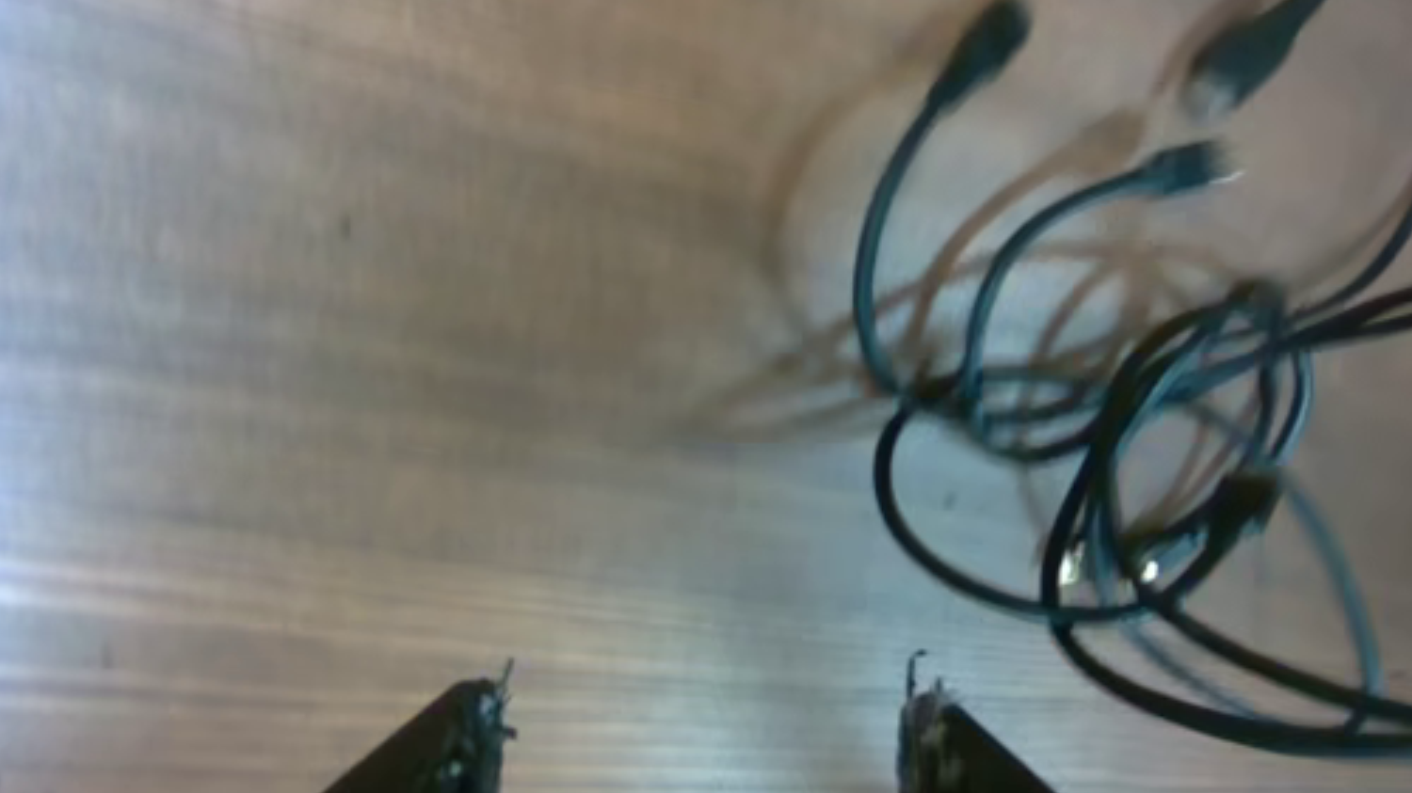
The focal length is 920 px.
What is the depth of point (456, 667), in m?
0.279
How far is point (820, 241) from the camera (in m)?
0.273
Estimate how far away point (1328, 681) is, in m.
0.455
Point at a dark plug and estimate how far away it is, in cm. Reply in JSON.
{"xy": [998, 32], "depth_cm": 27.0}
